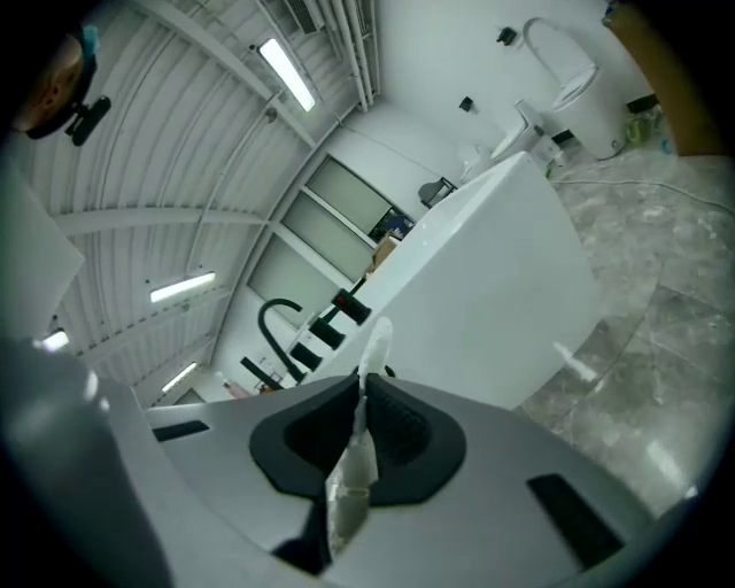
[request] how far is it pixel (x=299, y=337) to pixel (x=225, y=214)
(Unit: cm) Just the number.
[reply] 255
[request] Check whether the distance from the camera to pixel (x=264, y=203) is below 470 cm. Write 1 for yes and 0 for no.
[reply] 1
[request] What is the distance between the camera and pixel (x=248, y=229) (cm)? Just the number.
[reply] 305
